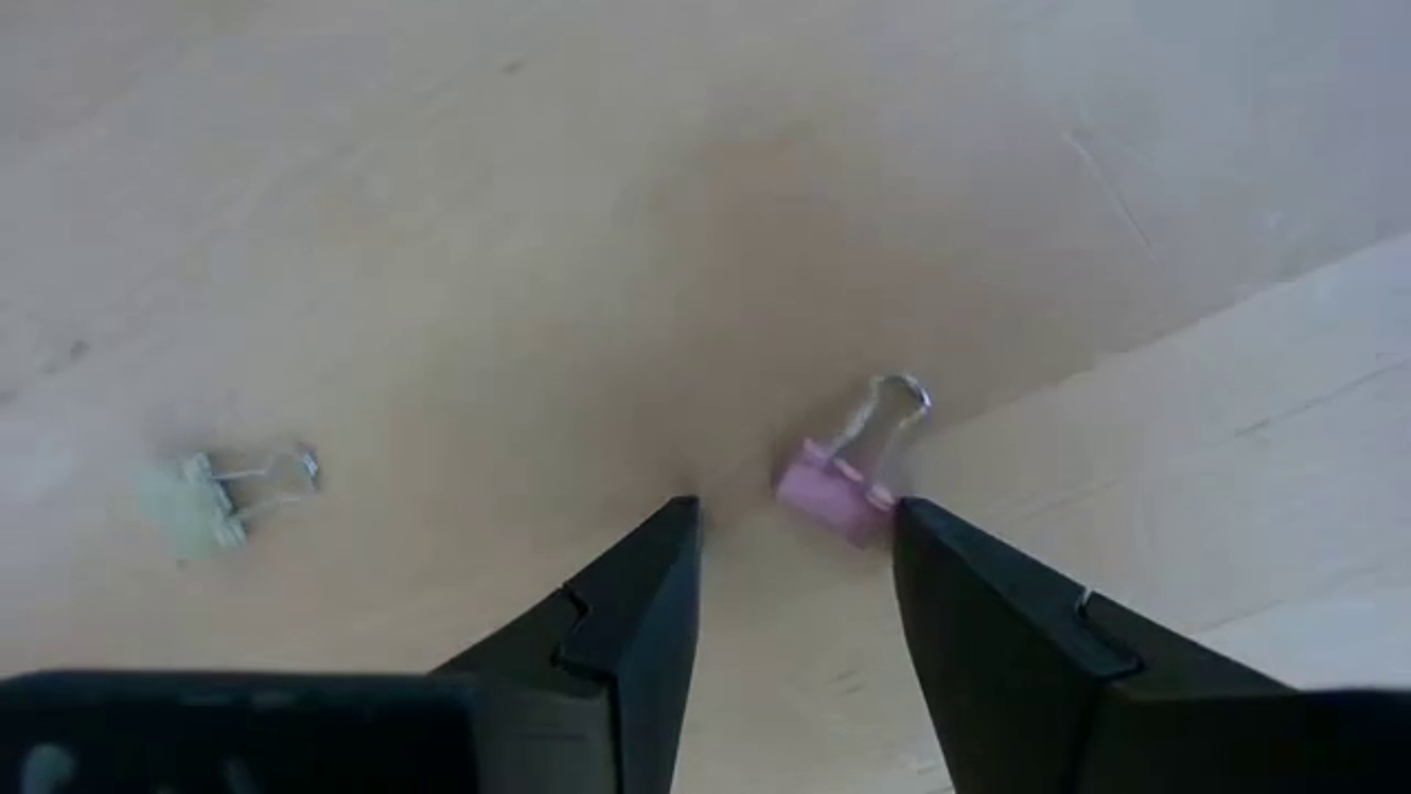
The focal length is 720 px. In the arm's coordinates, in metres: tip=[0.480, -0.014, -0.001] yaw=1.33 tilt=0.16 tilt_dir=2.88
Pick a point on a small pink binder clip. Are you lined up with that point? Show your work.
Small pink binder clip: pixel (838, 468)
Where the gripper would land: (776, 523)
Gap right in the picture ≈ 0.009 m
Gap up in the picture ≈ 0.008 m
Picture right, in the arm's axes = (cos(yaw), sin(yaw)) = (cos(1.33), sin(1.33)) = (0.238, 0.971)
Picture up, in the arm's axes = (-sin(yaw), cos(yaw)) = (-0.971, 0.238)
Move = gap right · picture right + gap up · picture up = 0.009 · (0.238, 0.971) + 0.008 · (-0.971, 0.238) = (-0.006, 0.011) m
New position = tip + move = (0.480, -0.014) + (-0.006, 0.011) = (0.474, -0.003) m
Length of the move = √((-0.006)² + 0.011²) = 0.013 m
Lined up (within 0.02 m)? 0.013 < 0.02, so yes
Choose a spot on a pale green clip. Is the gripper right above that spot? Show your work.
Pale green clip: pixel (219, 495)
Where the gripper would land: (776, 523)
Gap right in the picture ≈ -0.089 m
Gap up in the picture ≈ 0.004 m
Picture right, in the arm's axes = (cos(yaw), sin(yaw)) = (cos(1.33), sin(1.33)) = (0.238, 0.971)
Picture up, in the arm's axes = (-sin(yaw), cos(yaw)) = (-0.971, 0.238)
Move = gap right · picture right + gap up · picture up = -0.089 · (0.238, 0.971) + 0.004 · (-0.971, 0.238) = (-0.025, -0.085) m
New position = tip + move = (0.480, -0.014) + (-0.025, -0.085) = (0.455, -0.099) m
Length of the move = √((-0.025)² + (-0.085)²) = 0.089 m
Lined up (within 0.02 m)? 0.089 ≥ 0.02, so no
